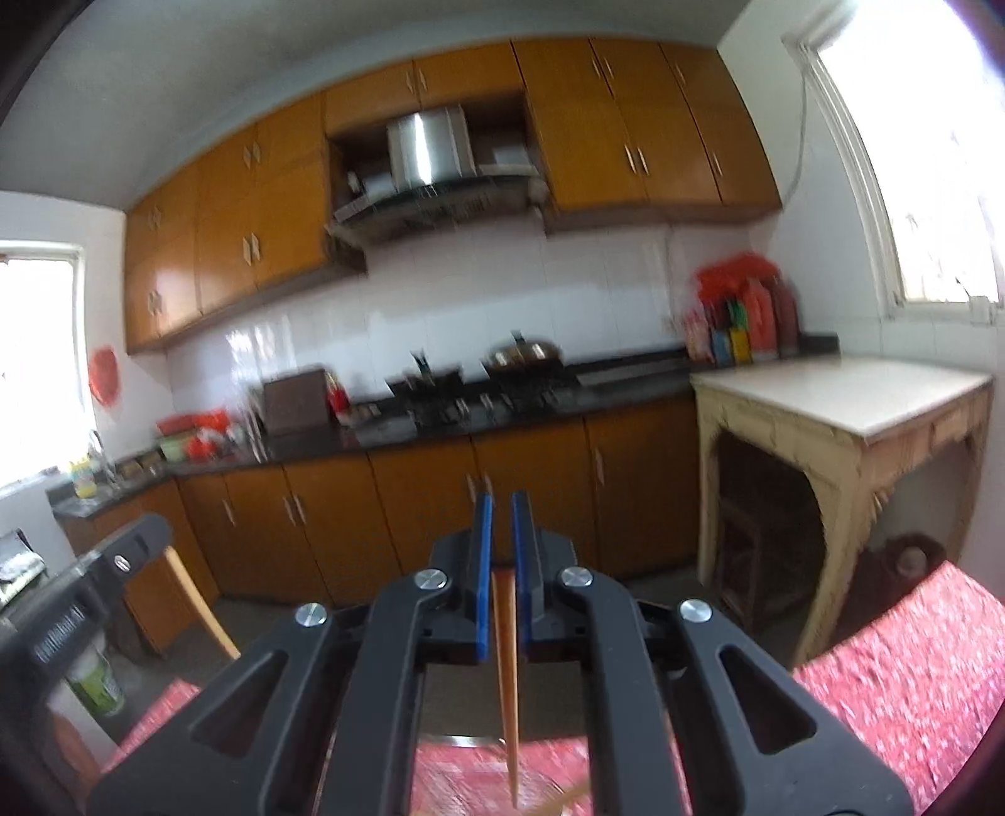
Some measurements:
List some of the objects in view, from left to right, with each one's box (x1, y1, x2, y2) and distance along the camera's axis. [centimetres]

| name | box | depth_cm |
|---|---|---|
| wooden cabinet | [179, 475, 268, 597] | 132.5 |
| wooden cabinet | [195, 193, 259, 314] | 133.7 |
| wooden cabinet | [198, 125, 255, 218] | 125.6 |
| wooden cabinet | [224, 467, 329, 604] | 133.6 |
| wooden cabinet | [249, 155, 328, 286] | 132.3 |
| wooden cabinet | [252, 94, 324, 185] | 122.8 |
| wooden cabinet | [285, 455, 402, 605] | 129.2 |
| wooden cabinet | [324, 60, 420, 136] | 119.3 |
| silver range hood | [328, 106, 548, 247] | 120.0 |
| wooden cabinet | [370, 438, 479, 574] | 127.6 |
| wooden cabinet | [474, 420, 598, 567] | 124.7 |
| wooden cabinet | [532, 97, 646, 210] | 123.4 |
| wooden cabinet | [586, 396, 699, 577] | 123.6 |
| wooden cabinet | [620, 102, 720, 205] | 122.4 |
| wooden cabinet | [692, 107, 781, 212] | 120.9 |

